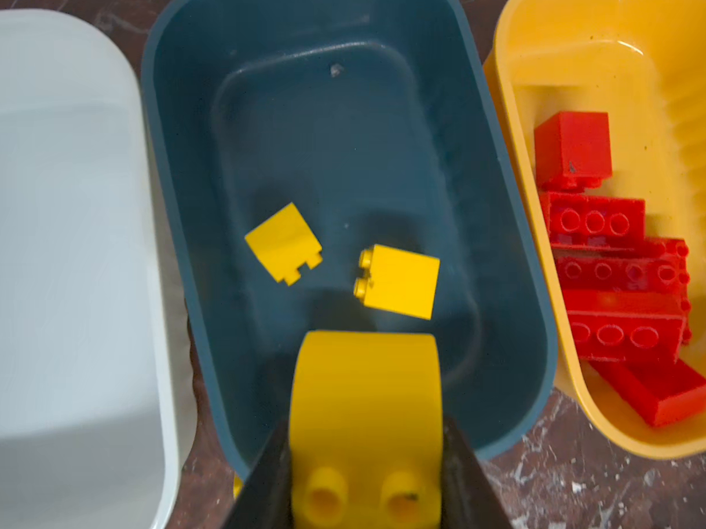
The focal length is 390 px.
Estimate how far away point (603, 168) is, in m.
0.237
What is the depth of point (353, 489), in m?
0.077
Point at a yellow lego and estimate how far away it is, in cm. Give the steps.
Pixel: (282, 241)
Opposite edges: (262, 264), (309, 230)
Span in pixels = sqrt((309 - 262)^2 + (264 - 230)^2) = 58 px
Real span ≈ 3.1 cm
Distance = focal length * real span / span in pixels = 390 * 3.1 / 58 = 20.8 cm
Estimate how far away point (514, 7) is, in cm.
20.7
